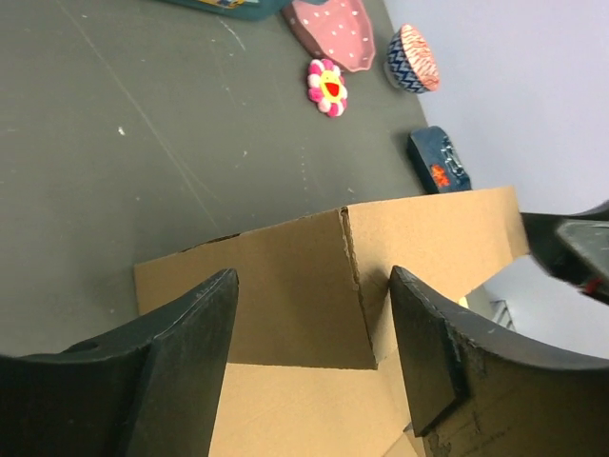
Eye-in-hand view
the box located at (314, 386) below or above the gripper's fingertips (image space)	Below
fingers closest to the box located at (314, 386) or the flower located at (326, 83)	The box
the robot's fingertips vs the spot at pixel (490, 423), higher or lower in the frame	Higher
